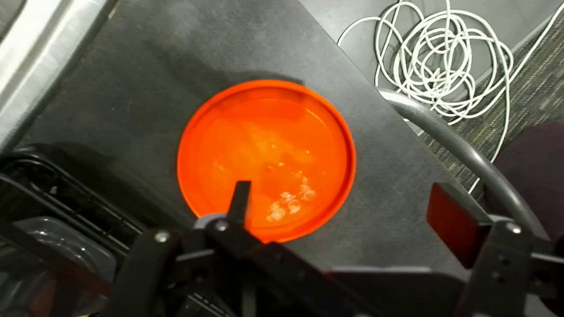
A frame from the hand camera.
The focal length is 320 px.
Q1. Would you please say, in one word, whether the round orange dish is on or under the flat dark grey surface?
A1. On

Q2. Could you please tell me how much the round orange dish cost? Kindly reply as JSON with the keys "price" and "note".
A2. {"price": null, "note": "The price can't be told from the photo."}

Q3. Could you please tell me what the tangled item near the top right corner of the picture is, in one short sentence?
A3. It is a loosely coiled white cable.

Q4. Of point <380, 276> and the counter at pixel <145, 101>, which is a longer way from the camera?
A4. counter at pixel <145, 101>

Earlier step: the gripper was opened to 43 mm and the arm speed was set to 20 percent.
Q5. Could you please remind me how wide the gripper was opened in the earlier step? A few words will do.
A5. It was opened to 43 mm.

